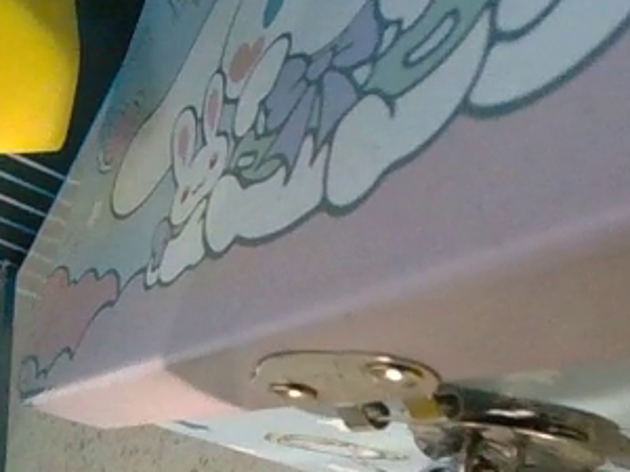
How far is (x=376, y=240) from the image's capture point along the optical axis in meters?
0.061

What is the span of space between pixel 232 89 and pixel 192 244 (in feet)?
0.070

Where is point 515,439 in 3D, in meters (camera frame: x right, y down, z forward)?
(0.020, 0.020, 0.079)

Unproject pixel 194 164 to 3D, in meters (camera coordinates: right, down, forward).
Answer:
(-0.015, -0.009, 0.103)

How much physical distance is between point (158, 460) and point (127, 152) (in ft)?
0.544

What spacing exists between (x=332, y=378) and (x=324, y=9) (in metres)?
0.038

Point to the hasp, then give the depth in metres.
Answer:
[358,374], 0.074 metres

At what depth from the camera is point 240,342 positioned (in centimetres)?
7.5

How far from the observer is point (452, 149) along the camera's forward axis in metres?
0.056

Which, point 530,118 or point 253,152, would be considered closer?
point 530,118

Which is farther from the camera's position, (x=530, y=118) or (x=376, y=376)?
(x=376, y=376)

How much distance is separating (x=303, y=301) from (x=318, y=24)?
0.034 m

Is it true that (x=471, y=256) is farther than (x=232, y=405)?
No

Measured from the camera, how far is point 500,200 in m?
0.050

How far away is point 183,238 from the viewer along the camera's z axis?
0.314 feet

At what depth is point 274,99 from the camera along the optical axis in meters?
0.089

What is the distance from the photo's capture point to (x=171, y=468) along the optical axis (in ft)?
0.854

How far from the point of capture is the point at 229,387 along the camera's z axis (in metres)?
0.089
